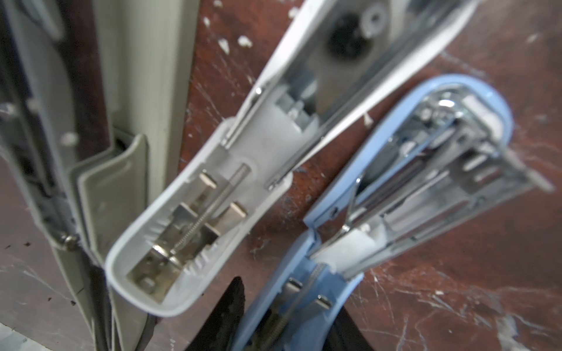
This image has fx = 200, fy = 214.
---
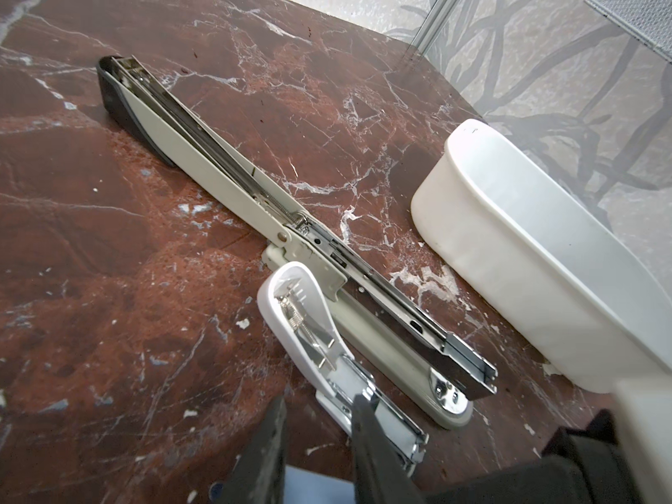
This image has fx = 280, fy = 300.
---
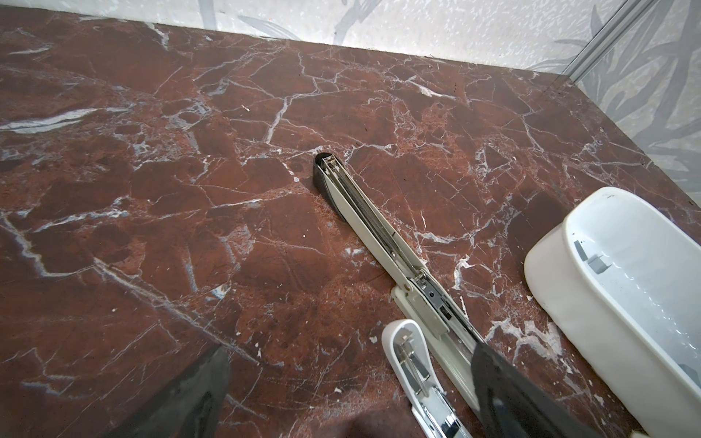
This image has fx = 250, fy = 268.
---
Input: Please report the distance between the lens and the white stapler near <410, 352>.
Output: 17.0 cm
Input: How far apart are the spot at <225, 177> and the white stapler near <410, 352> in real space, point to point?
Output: 21.5 cm
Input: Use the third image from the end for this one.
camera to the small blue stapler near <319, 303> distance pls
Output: 6.6 cm
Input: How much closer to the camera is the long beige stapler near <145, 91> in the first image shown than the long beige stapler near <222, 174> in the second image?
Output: 9.6 cm
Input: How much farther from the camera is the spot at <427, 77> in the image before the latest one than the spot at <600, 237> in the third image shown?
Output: 27.6 cm
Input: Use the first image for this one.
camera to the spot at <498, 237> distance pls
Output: 6.7 cm
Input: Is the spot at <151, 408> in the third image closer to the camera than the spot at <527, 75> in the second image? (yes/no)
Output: yes
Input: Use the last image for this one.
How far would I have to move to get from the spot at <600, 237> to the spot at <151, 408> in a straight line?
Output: 42.0 cm
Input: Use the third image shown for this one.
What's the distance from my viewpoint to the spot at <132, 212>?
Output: 20.2 cm
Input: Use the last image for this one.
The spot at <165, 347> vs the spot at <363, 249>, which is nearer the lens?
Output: the spot at <165, 347>
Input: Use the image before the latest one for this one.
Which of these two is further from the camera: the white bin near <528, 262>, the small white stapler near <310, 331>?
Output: the white bin
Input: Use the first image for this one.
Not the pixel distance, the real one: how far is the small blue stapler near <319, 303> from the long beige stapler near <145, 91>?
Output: 8.1 cm
